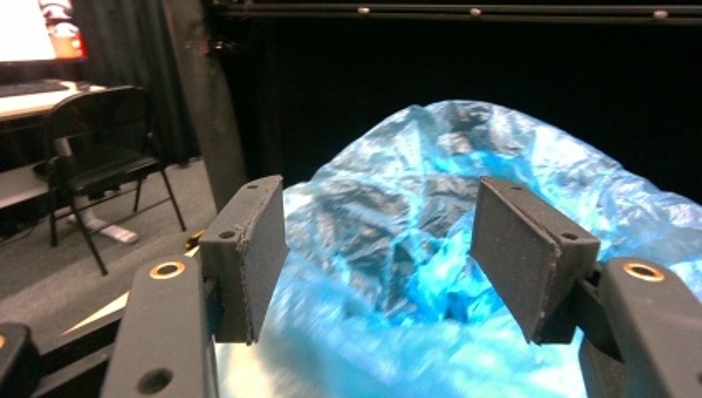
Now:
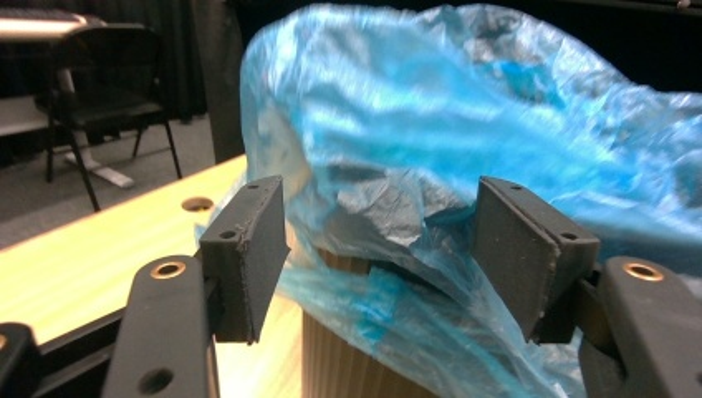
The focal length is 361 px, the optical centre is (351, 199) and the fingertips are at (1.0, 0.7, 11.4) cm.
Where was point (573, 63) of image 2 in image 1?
[554, 155]
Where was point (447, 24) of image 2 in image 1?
[419, 121]
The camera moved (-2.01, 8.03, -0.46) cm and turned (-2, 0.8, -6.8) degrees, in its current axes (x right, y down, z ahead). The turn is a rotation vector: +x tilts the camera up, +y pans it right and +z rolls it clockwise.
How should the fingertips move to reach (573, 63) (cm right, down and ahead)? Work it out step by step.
Same point in image 1: (554, 155)
Lens distortion: small
With the camera's turn undone = (554, 155) rotated by (2, -0.8, 6.8) degrees = (553, 167)
Disparity in y = 167 - 63 = 104 px
Pixels from centre = 167 - 199 = -32 px
Depth = (focal length × move down - pixels from centre × move ahead) / disparity = (361 × 8.03 - (-32) × (-0.46)) / 104 = (2898.83 - 14.72) / 104 = 2884.11 / 104 = 27.7 cm
Right of the camera ≈ 17.2 cm
Down from the camera ≈ -10.6 cm
Offset = (right, down, depth) - fingertips = (17.2, -10.6, 27.7) - (1.0, 0.7, 11.4) = (16.2, -11.3, 16.3) cm
Would closing now pinch that exact spot? no
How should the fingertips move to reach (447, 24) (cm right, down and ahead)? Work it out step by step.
Same point in image 1: (419, 121)
Lens distortion: small
With the camera's turn undone = (419, 121) rotated by (2, -0.8, 6.8) degrees = (424, 116)
Disparity in y = 116 - 24 = 92 px
Pixels from centre = 116 - 199 = -83 px
Depth = (focal length × move down - pixels from centre × move ahead) / disparity = (361 × 8.03 - (-83) × (-0.46)) / 92 = (2898.83 - 38.18) / 92 = 2860.65 / 92 = 31.1 cm
Right of the camera ≈ 8.4 cm
Down from the camera ≈ -15.2 cm
Offset = (right, down, depth) - fingertips = (8.4, -15.2, 31.1) - (1.0, 0.7, 11.4) = (7.4, -15.9, 19.7) cm
Would closing now pinch that exact spot? no
